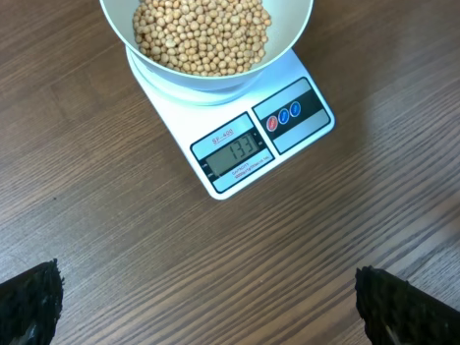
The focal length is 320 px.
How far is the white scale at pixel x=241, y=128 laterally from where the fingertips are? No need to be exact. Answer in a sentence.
The horizontal offset in the image from the tool tip to the white scale at pixel x=241, y=128 is 1in to the right.
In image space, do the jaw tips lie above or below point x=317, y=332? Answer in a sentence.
In the photo, the jaw tips are above point x=317, y=332.
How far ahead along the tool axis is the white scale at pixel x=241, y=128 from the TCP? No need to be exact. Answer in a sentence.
Along the tool axis, the white scale at pixel x=241, y=128 sits beyond the tool tip by 9in.
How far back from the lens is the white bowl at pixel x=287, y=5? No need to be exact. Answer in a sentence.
Looking through the camera, the white bowl at pixel x=287, y=5 is about 11in away.
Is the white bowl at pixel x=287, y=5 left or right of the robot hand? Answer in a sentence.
With respect to the fingers, the white bowl at pixel x=287, y=5 is located on the right.
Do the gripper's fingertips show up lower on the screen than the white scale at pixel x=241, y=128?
Yes.
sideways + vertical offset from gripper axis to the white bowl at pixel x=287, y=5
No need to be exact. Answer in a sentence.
The alignment correction needed for the white bowl at pixel x=287, y=5 in the gripper frame is 2in to the right and 3in up.
